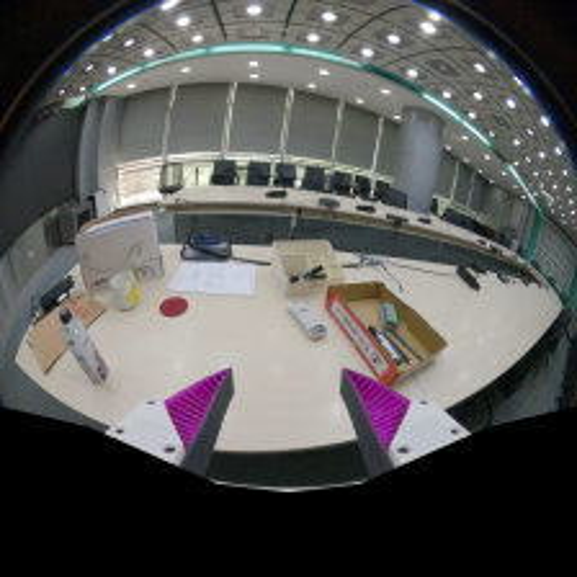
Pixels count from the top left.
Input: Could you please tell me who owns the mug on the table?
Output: Sorry, the photo can't show that.
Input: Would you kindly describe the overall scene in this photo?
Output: This is a wide fisheye view of a large meeting room with long pale tables, dark chairs and many ceiling lights. On the nearest table there are a bottle, a mug, some papers, a red disc and a few boxes holding small items. Two gripper fingers with magenta inner surfaces reach in from the bottom.
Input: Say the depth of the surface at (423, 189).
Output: 362.7 cm
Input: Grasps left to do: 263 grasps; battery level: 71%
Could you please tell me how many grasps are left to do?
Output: 263 grasps are left.
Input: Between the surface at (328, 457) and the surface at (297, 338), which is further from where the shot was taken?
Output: the surface at (328, 457)
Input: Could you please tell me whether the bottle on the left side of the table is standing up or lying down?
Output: The bottle is standing upright.
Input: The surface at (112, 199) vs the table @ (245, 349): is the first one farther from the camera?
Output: yes
